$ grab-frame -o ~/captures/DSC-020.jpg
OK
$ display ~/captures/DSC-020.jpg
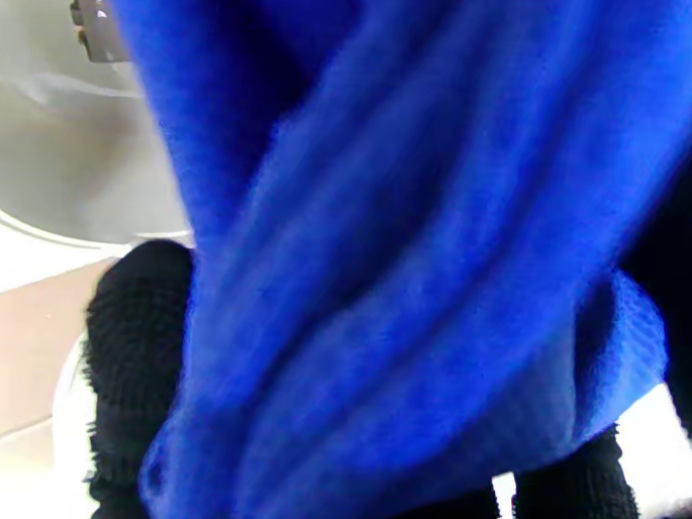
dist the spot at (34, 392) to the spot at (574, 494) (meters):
0.227
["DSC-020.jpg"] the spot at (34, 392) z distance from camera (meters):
0.241
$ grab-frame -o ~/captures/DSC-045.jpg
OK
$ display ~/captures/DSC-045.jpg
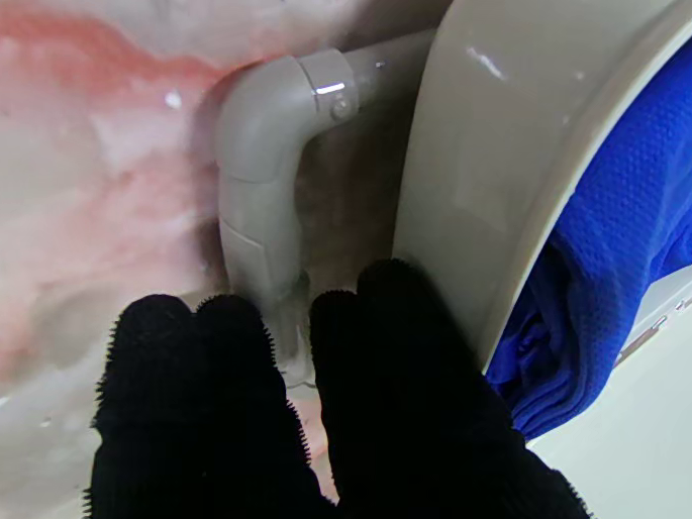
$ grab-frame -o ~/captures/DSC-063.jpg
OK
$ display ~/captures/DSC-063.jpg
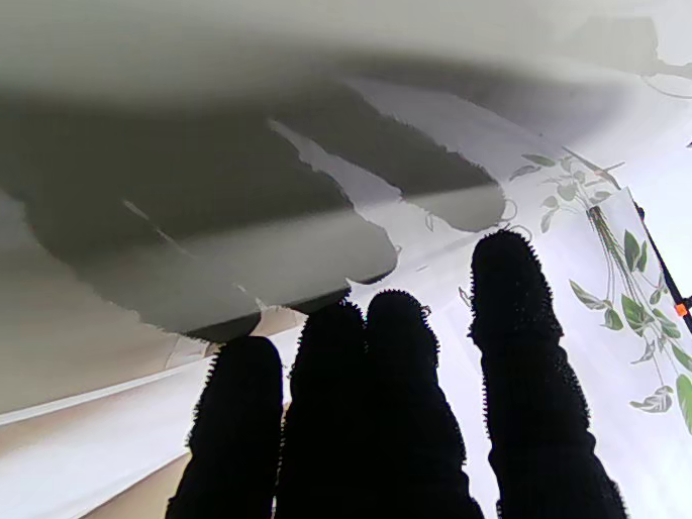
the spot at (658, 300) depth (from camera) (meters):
1.098
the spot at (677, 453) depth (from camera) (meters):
0.867
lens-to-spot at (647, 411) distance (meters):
0.882
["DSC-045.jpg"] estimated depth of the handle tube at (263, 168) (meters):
0.117
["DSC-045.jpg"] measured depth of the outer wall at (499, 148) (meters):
0.096
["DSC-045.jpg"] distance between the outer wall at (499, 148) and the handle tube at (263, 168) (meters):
0.049
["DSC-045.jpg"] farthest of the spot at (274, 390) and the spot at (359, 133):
spot at (359, 133)
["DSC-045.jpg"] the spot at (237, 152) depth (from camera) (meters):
0.117
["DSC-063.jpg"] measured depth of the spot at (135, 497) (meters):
0.380
